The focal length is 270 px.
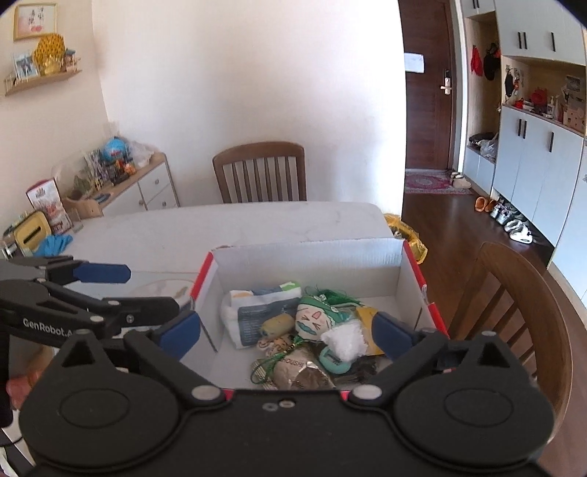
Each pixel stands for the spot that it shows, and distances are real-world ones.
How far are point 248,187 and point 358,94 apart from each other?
0.729 meters

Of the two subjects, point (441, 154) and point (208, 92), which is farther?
point (441, 154)

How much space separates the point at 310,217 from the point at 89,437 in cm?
63.8

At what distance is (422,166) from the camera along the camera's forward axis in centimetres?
277.1

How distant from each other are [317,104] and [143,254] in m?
1.023

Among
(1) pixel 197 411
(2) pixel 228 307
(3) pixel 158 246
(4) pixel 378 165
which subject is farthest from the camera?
(4) pixel 378 165

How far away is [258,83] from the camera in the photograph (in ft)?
3.688

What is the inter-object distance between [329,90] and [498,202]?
192.2 cm

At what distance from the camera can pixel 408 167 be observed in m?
2.775

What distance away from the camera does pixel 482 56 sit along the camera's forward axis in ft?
5.576

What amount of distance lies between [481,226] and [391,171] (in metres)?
1.214

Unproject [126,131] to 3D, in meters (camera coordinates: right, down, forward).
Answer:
(-0.947, -0.698, 1.291)

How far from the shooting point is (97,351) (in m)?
0.063

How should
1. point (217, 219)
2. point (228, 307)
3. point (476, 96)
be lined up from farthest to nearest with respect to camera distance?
1. point (476, 96)
2. point (217, 219)
3. point (228, 307)

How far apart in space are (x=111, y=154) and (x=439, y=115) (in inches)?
120.09

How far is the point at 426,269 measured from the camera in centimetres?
154.8

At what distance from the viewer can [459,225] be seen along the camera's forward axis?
6.234 feet

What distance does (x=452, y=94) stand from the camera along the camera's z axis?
7.270ft

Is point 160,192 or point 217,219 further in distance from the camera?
point 160,192

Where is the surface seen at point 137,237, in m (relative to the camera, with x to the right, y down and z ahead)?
(-0.422, -0.037, 0.688)

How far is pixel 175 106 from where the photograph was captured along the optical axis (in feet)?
3.961

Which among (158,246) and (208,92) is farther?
(208,92)

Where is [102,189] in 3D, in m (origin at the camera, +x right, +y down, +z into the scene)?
(-0.910, -0.300, 1.099)
